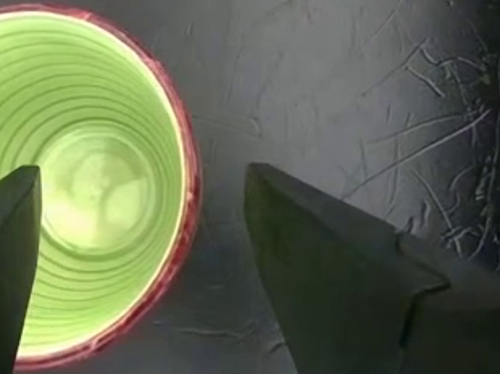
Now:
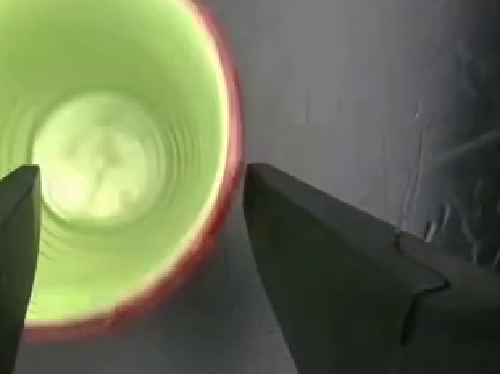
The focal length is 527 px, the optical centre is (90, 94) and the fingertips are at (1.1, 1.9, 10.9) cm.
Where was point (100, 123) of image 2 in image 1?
[92, 153]
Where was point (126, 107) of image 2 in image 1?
[114, 137]
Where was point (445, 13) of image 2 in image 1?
[407, 17]
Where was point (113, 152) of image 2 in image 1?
[106, 179]
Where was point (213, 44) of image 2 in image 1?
[164, 82]
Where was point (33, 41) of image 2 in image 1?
[16, 90]
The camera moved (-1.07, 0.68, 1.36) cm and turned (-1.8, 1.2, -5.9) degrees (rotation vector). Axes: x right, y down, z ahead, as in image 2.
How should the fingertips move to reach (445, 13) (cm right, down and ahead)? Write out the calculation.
In image 1: (407, 17)
Lens distortion: small
With the camera's turn undone = (407, 17) rotated by (1.8, -1.2, 5.9) degrees = (400, 33)
Shift in x = 400 - 445 = -45 px
Pixels from centre = 400 - 90 = 310 px
Depth = (focal length * move right - pixels from centre * move ahead) / shift = (527 * (-1.07) - 310 * 1.36) / (-45) = (-563.89 - 421.6) / (-45) = -985.49 / (-45) = 21.9 cm
Right of the camera ≈ 15.0 cm
Down from the camera ≈ -3.4 cm
Offset = (right, down, depth) - fingertips = (15.0, -3.4, 21.9) - (1.1, 1.9, 10.9) = (13.9, -5.3, 11.0) cm
Between the fingers? no
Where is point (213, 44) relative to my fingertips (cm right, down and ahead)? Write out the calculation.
In image 1: (164, 82)
Lens distortion: small
With the camera's turn undone = (164, 82) rotated by (1.8, -1.2, 5.9) degrees = (155, 73)
Shift in x = 155 - 213 = -58 px
Pixels from centre = 155 - 90 = 65 px
Depth = (focal length * move right - pixels from centre * move ahead) / shift = (527 * (-1.07) - 65 * 1.36) / (-58) = (-563.89 - 88.4) / (-58) = -652.29 / (-58) = 11.2 cm
Right of the camera = (x - centre x) * depth / focal length = (213 - 90) * 11.2 / 527 = 2.6 cm
Down from the camera = (y - centre y) * depth / focal length = (44 - 94) * 11.2 / 527 = -1.1 cm
Offset = (right, down, depth) - fingertips = (2.6, -1.1, 11.2) - (1.1, 1.9, 10.9) = (1.5, -3.0, 0.3) cm
Between the fingers? no
